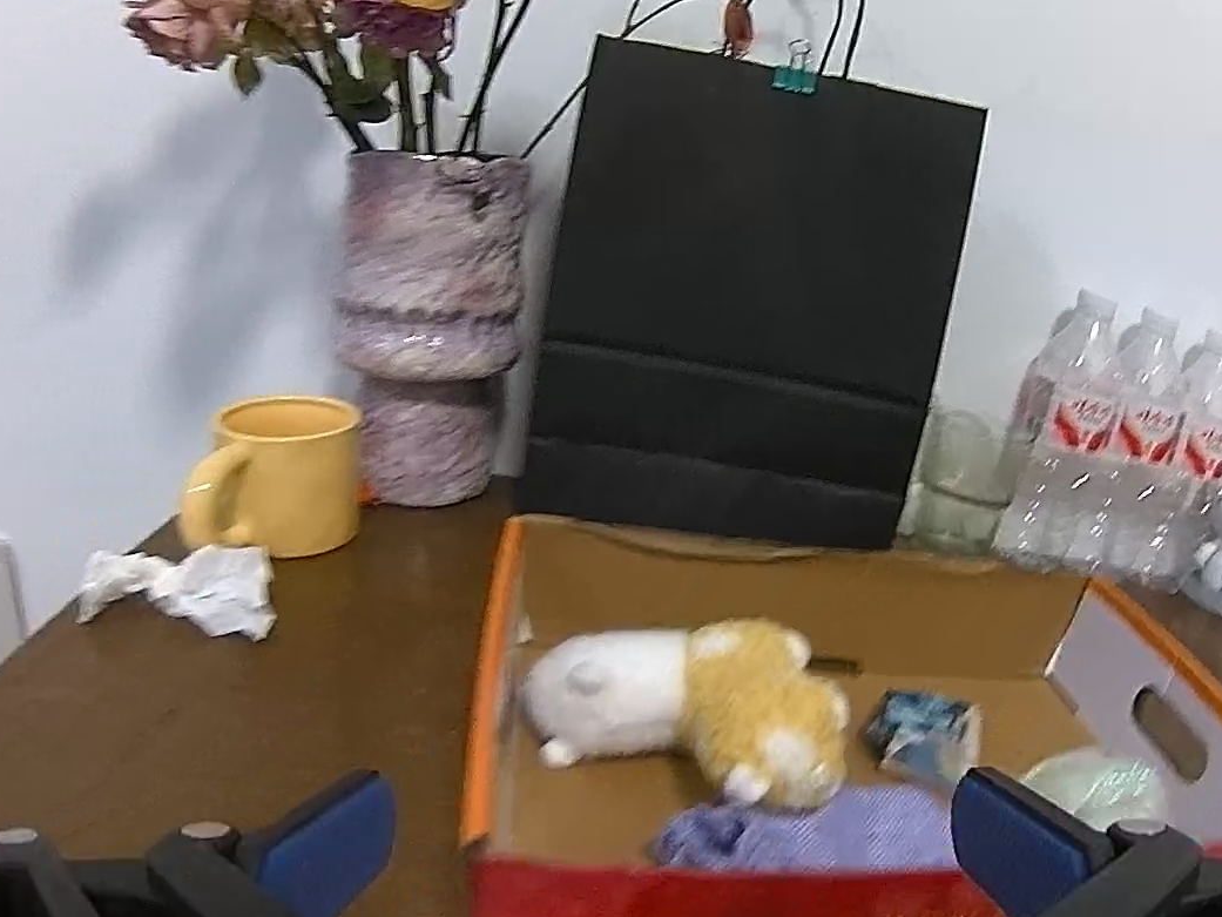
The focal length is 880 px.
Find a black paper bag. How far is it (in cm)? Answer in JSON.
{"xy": [754, 248], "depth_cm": 53.0}
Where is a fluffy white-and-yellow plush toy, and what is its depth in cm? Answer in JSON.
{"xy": [728, 694], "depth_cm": 34.3}
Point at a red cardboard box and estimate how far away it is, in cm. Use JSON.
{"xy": [1061, 662], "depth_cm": 49.3}
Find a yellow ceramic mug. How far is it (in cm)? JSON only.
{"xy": [278, 481], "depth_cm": 48.1}
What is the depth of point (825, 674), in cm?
47.7
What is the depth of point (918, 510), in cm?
67.6
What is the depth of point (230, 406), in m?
0.508
